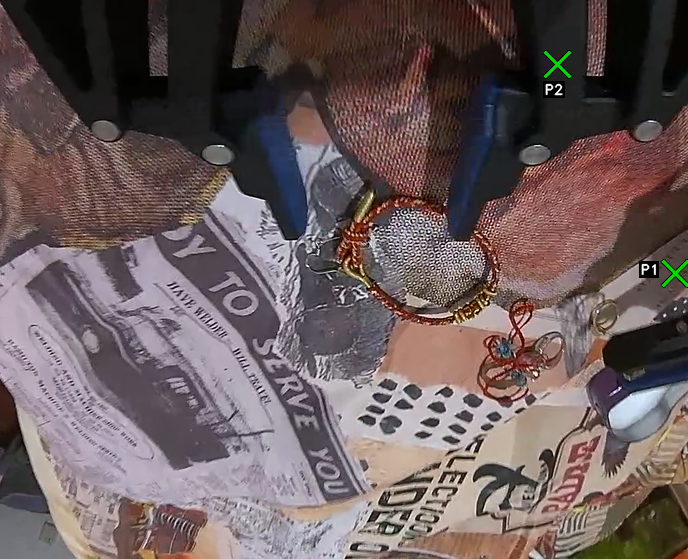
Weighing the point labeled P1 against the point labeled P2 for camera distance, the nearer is the point labeled P2.
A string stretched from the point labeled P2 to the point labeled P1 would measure 18.8 cm.
